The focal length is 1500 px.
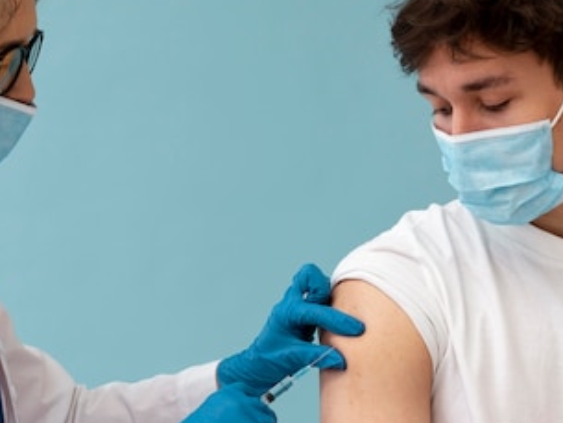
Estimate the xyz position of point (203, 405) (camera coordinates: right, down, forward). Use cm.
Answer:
(-9, 22, 171)

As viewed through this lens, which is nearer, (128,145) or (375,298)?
(375,298)

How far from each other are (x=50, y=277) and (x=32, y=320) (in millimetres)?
85

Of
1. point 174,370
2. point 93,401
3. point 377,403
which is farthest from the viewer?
point 174,370

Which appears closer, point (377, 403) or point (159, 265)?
point (377, 403)

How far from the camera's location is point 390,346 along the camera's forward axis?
1.66m

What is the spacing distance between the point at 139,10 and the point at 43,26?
0.18 metres

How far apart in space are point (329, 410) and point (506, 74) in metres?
0.43

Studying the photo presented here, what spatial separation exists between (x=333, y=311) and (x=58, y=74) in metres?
1.22

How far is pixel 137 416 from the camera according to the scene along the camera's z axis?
79.0 inches

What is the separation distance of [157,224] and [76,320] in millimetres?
231

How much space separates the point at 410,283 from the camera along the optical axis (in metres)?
1.71

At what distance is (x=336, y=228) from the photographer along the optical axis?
2792mm

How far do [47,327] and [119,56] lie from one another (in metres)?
0.52

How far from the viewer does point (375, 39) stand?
2.82 metres

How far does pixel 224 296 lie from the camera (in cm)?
276

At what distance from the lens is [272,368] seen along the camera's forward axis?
1.86 m

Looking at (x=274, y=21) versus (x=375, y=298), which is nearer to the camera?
(x=375, y=298)

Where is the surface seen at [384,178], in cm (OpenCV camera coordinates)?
(19, -6, 281)

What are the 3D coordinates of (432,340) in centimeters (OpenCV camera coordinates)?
(17, 14, 168)

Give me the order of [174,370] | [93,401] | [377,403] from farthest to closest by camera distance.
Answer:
1. [174,370]
2. [93,401]
3. [377,403]

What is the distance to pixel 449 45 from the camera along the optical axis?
168 cm

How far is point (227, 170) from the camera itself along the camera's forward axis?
2.78 meters
